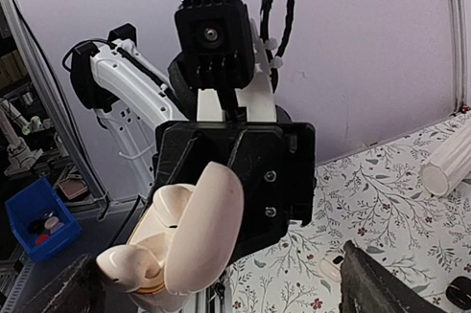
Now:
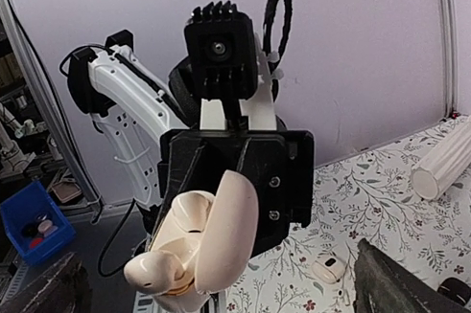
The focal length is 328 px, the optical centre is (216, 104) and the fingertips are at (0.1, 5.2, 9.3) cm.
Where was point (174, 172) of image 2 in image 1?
[163, 165]
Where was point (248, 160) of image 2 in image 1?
[241, 152]
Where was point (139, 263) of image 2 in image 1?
[109, 257]
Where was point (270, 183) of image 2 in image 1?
[266, 177]
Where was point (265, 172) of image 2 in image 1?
[258, 165]
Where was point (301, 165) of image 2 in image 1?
[300, 158]
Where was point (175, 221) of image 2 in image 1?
[156, 215]
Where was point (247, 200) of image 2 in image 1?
[230, 194]
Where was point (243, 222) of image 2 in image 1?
[222, 218]
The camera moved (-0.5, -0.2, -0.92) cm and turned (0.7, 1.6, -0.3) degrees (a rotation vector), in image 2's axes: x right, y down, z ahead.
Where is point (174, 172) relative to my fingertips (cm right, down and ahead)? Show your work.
Match in image 1: (163, 165)
Lens distortion: too large to triangulate
Depth ≈ 16.7 cm
Right of the camera ≈ -2.2 cm
Down from the camera ≈ 3.6 cm
From the fingertips = (right, down, depth) - fingertips = (-2.2, 3.6, 16.7) - (0.1, 5.2, 9.3) = (-2.3, -1.6, 7.4) cm
Between the fingers? no
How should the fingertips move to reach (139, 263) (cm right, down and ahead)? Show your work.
Match in image 1: (109, 257)
Lens distortion: too large to triangulate
Depth ≈ 9.3 cm
Right of the camera ≈ -2.4 cm
Down from the camera ≈ 5.0 cm
From the fingertips = (right, down, depth) - fingertips = (-2.4, 5.0, 9.3) - (0.1, 5.2, 9.3) = (-2.5, -0.2, 0.0) cm
Between the fingers? maybe
